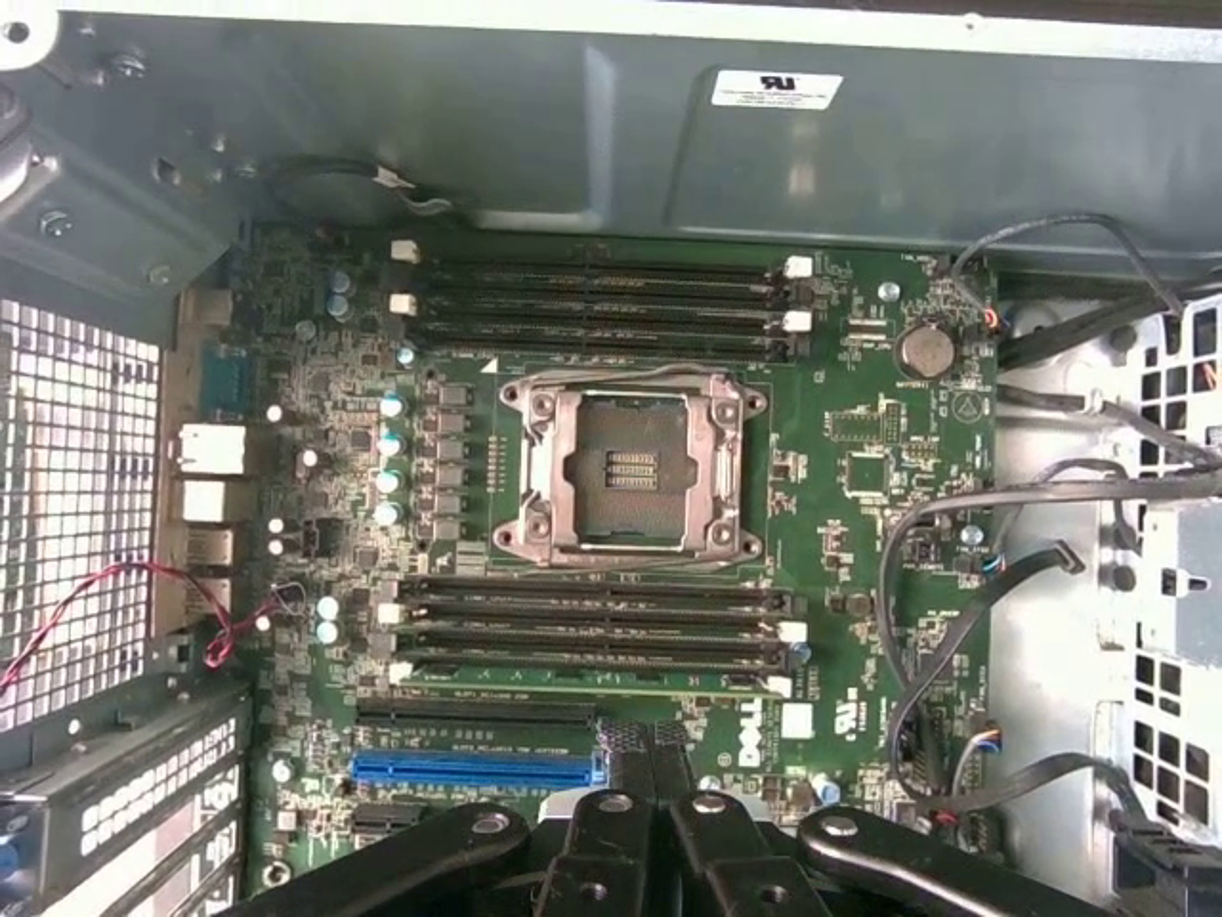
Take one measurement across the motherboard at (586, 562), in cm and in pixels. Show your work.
True span ≈ 25.9 cm
Endpoints: (191, 558), (877, 566)
Span in pixels = √((877 - 191)² + (566 - 558)²) = 686 px
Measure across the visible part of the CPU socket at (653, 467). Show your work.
True span ≈ 8.3 cm
Endpoints: (522, 467), (739, 467)
Span in pixels = 739 - 522 = 217 px
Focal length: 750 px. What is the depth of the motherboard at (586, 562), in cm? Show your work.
Distance from the camera = focal length × true span / span in pixels = 750 × 25.9 / 686 = 28.3 cm
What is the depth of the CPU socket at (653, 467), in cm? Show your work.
Distance from the camera = focal length × true span / span in pixels = 750 × 8.3 / 217 = 28.7 cm
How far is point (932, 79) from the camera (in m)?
0.179
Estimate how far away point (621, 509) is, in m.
0.290
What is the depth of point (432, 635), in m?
0.286
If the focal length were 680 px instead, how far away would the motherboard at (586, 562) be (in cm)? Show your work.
Distance from the camera = focal length × true span / span in pixels = 680 × 25.9 / 686 = 25.7 cm
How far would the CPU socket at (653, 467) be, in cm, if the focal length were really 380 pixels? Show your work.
Distance from the camera = focal length × true span / span in pixels = 380 × 8.3 / 217 = 14.5 cm
